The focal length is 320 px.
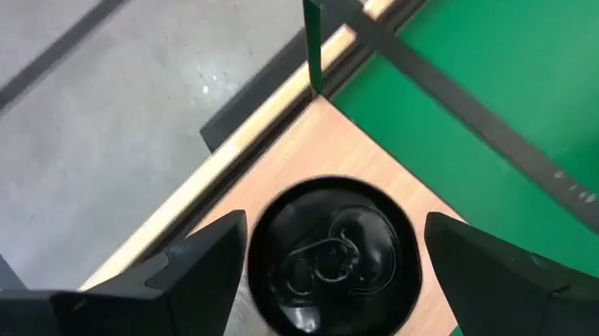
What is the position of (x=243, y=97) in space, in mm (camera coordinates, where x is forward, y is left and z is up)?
(656, 113, 143)

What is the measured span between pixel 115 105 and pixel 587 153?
4.638 ft

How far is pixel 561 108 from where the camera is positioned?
0.975ft

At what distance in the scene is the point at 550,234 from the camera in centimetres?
28.1

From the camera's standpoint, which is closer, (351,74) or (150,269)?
(150,269)

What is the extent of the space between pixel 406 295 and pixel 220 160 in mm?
237

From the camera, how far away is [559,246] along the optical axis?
27.9 cm

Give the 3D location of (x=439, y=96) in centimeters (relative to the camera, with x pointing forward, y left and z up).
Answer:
(12.4, -5.4, 2.8)

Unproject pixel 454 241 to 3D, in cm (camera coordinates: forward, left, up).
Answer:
(8.8, -4.3, -2.0)

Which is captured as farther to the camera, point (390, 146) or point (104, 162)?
point (104, 162)

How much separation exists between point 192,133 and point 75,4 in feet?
2.46

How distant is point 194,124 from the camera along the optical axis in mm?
1246

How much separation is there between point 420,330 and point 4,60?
1.78m

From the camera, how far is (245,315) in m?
0.25

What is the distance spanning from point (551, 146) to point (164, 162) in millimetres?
1201

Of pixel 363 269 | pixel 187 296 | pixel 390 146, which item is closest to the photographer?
pixel 187 296

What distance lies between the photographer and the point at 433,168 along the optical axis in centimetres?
29.9

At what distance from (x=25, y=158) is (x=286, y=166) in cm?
146.6

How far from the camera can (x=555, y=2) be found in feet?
1.02

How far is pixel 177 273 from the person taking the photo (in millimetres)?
64

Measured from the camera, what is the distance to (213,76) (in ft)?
4.15

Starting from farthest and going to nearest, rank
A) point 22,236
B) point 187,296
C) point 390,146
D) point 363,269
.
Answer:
point 22,236 → point 390,146 → point 363,269 → point 187,296

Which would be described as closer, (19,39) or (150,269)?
(150,269)
